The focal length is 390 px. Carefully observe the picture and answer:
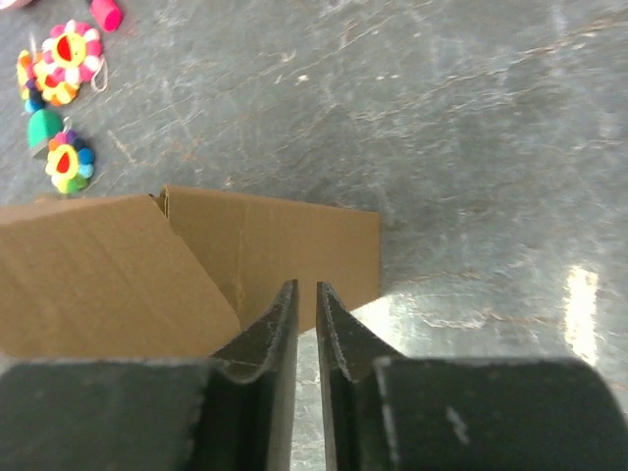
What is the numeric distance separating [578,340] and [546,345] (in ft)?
0.053

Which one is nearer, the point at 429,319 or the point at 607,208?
the point at 607,208

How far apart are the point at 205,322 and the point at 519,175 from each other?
0.660 ft

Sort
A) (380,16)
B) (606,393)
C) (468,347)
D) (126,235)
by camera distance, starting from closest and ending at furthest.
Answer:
(606,393) < (126,235) < (468,347) < (380,16)

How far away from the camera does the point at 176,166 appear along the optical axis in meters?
0.369

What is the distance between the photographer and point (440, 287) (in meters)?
0.247

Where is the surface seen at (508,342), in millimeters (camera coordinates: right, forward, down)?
(118, 228, 64)

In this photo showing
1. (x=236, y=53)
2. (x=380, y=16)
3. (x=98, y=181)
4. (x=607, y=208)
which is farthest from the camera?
(x=98, y=181)

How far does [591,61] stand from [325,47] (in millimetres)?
170

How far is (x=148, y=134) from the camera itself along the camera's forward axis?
0.389 meters

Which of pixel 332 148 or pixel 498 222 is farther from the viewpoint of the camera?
pixel 332 148

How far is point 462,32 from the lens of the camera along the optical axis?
0.239 metres

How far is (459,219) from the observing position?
241 mm

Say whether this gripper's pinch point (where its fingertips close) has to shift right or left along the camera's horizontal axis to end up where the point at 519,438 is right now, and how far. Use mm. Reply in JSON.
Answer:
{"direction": "right", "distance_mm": 18}

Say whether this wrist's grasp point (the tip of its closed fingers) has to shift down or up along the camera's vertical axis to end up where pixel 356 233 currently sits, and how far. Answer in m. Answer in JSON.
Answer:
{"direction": "up", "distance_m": 0.023}

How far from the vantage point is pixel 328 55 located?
0.286m

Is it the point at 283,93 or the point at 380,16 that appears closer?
the point at 380,16

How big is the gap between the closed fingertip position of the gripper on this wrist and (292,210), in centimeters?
3.9

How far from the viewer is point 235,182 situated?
0.332 m

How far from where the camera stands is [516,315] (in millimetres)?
225

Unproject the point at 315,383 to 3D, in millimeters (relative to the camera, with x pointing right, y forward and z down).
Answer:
(2, 293, 112)

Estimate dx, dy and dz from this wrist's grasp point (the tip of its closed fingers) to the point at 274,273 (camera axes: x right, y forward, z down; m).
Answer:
(-0.014, 0.008, -0.006)

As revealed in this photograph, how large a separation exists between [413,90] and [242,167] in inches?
5.95

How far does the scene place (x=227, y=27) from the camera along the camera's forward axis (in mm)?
336

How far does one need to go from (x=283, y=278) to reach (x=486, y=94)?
6.80 inches

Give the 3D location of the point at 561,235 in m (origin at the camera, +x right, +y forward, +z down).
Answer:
(0.140, 0.214, 0.000)

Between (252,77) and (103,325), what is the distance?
0.284 meters
